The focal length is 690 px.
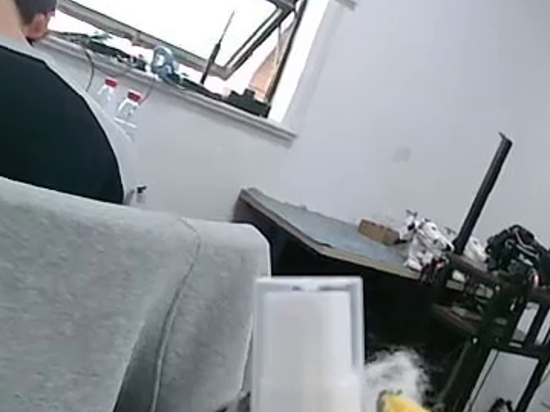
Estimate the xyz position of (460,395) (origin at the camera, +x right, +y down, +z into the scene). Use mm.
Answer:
(453, 464, 1631)

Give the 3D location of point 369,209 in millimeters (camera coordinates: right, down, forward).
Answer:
(300, 9, 2171)

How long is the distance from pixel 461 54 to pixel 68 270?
1.915m

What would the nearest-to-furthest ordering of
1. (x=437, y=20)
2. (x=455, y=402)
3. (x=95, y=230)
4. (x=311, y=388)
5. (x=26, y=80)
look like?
(x=311, y=388) < (x=95, y=230) < (x=26, y=80) < (x=455, y=402) < (x=437, y=20)

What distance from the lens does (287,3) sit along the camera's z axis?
1917 mm

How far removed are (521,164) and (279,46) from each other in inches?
38.59

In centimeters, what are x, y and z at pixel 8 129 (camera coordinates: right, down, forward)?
(-23.9, -6.8, 65.6)

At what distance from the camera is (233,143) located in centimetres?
193.6

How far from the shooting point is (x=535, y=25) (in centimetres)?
225.9

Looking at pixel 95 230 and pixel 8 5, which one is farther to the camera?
pixel 8 5

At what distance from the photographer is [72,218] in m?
0.466

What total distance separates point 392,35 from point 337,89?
233 mm

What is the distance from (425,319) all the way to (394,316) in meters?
0.114

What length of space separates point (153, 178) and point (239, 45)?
16.71 inches

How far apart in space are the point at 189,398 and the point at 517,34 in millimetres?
2017

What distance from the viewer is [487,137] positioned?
2281 millimetres

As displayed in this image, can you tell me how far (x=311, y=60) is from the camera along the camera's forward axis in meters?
1.964

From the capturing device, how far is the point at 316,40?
1958 millimetres

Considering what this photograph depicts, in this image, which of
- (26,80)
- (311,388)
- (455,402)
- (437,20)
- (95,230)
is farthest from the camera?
(437,20)

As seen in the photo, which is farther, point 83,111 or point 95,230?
point 83,111

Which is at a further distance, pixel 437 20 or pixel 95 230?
pixel 437 20

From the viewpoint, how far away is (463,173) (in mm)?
2276

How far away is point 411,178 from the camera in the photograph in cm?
220.8
